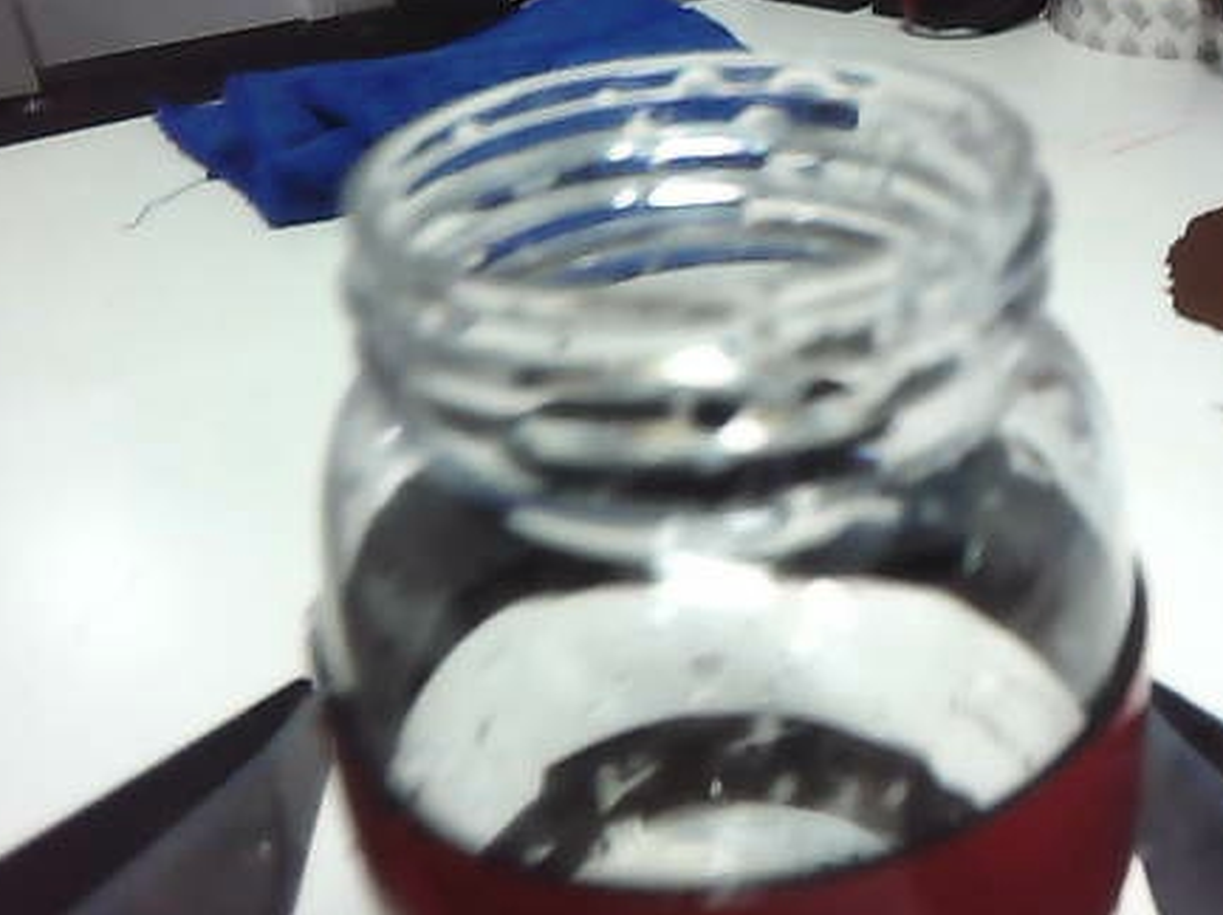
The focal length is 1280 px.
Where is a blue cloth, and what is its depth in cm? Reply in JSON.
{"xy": [286, 134], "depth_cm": 45.2}
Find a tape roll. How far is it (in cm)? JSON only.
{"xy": [1119, 7], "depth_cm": 53.2}
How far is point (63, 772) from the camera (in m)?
0.222
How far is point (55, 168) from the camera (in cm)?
49.7
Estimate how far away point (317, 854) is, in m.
0.200
